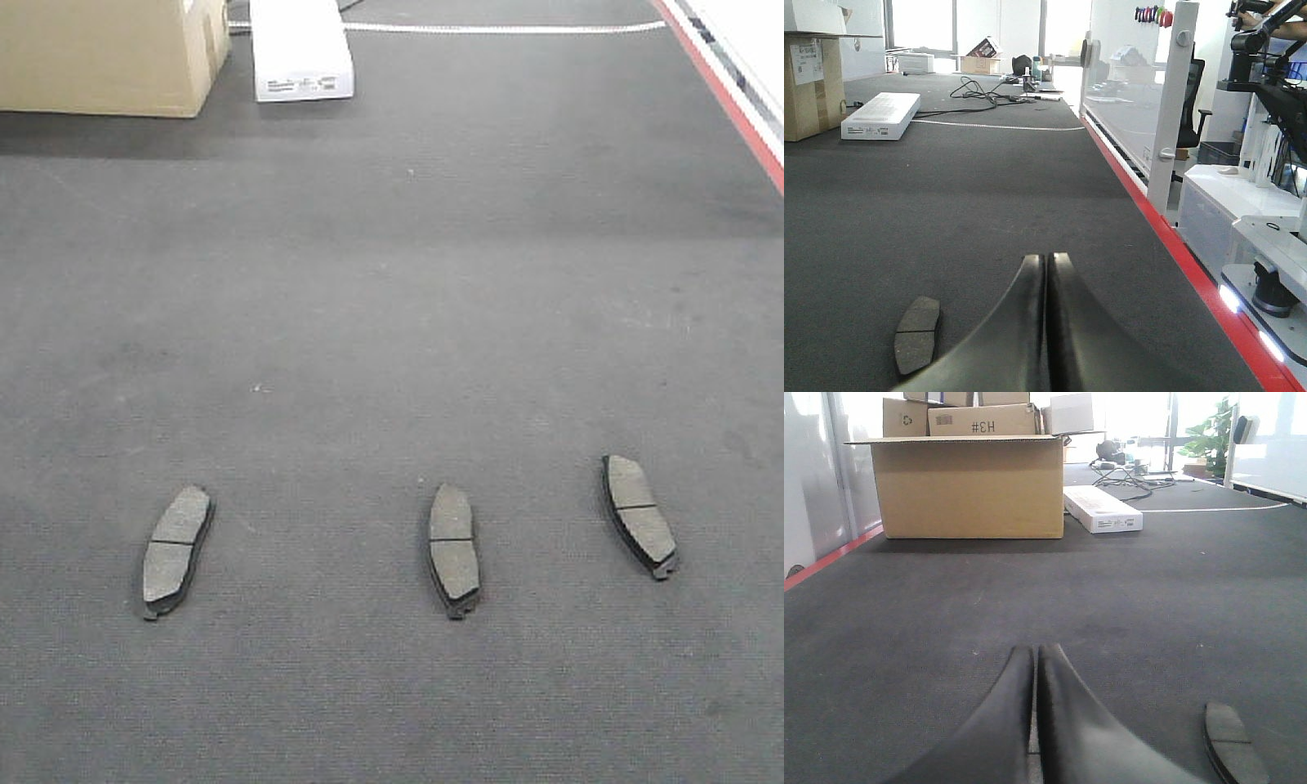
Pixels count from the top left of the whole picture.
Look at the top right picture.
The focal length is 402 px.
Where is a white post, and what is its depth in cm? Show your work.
Pixel: (1169, 106)
Edge pixels: (1159, 106), (1182, 109)
Span in the image = √((1182 - 1159)² + (109 - 106)²) = 23 px
Physical span ≈ 4.3 cm
Distance from the camera = focal length · physical span / span in the image = 402 · 4.3 / 23 = 75.2 cm
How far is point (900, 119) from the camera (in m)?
1.115
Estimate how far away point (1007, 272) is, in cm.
49.0
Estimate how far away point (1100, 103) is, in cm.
146.3
